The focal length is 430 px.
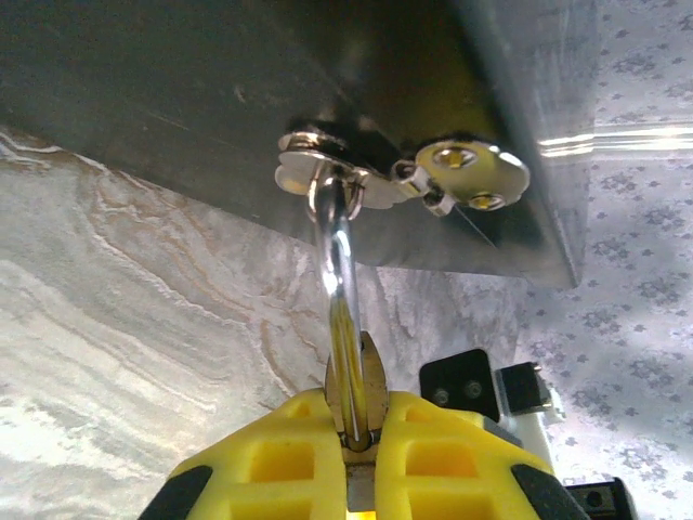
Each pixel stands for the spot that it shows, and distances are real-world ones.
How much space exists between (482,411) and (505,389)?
18 mm

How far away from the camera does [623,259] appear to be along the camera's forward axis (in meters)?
0.636

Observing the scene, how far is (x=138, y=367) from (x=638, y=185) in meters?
0.765

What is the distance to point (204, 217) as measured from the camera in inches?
4.82

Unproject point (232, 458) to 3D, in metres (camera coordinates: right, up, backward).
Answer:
(-0.019, -0.031, -0.065)

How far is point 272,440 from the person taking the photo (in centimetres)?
7.1

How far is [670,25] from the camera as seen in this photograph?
1.685 ft

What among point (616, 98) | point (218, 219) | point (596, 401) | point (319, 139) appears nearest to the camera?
point (319, 139)

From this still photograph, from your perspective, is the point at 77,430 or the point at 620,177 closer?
the point at 77,430

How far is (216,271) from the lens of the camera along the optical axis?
128 millimetres

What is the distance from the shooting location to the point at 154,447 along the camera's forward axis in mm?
116

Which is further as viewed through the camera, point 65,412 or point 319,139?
point 65,412

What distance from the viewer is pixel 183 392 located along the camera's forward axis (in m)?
0.123

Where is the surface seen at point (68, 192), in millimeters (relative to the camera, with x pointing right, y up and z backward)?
(-62, 15, -92)

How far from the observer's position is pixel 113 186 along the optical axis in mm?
100

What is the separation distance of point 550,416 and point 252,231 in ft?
0.580

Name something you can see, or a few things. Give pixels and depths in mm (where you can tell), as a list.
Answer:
- box (162, 98)
- hasp (325, 173): 65 mm
- padlock (339, 271): 66 mm

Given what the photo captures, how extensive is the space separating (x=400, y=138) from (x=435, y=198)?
14 millimetres
